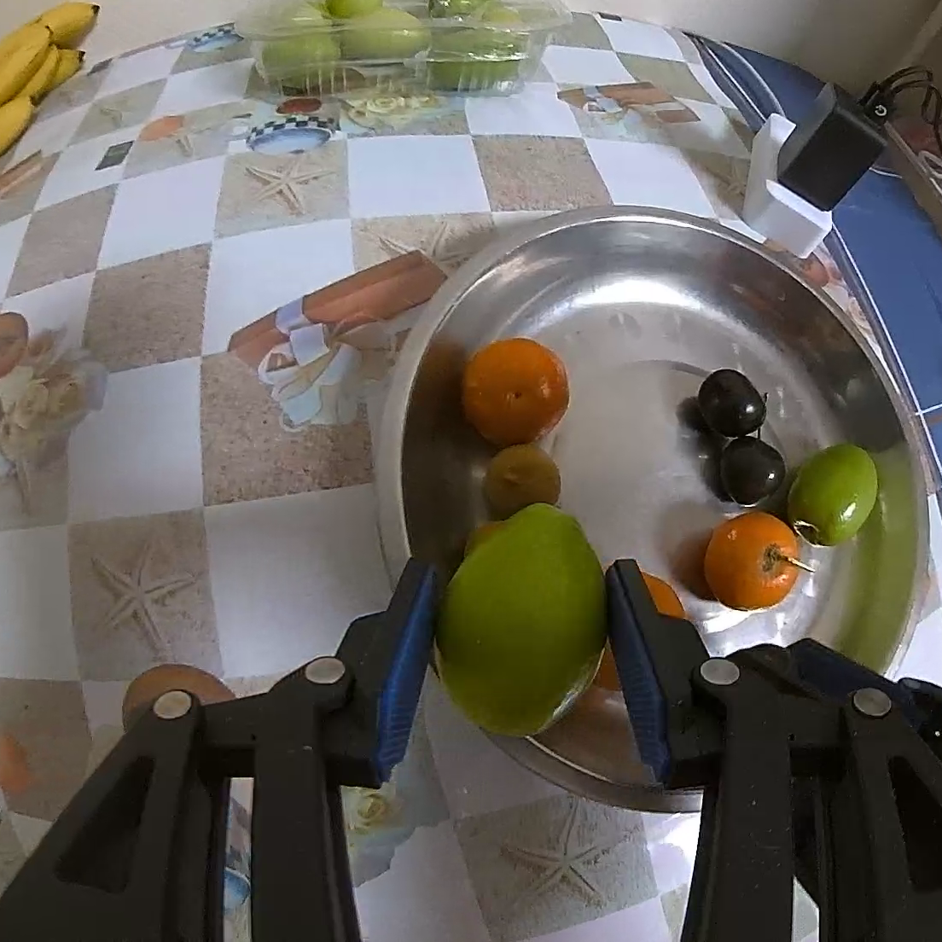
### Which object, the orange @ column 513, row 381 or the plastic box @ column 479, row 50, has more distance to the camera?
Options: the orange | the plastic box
the plastic box

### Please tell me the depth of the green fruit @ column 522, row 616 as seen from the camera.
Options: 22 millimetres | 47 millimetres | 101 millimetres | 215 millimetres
101 millimetres

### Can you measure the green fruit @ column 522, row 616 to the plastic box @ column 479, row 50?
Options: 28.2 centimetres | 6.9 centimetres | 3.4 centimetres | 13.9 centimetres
28.2 centimetres

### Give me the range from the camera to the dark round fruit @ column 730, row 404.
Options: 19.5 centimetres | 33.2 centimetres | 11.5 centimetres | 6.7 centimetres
19.5 centimetres

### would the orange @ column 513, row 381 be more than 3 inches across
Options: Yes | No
No

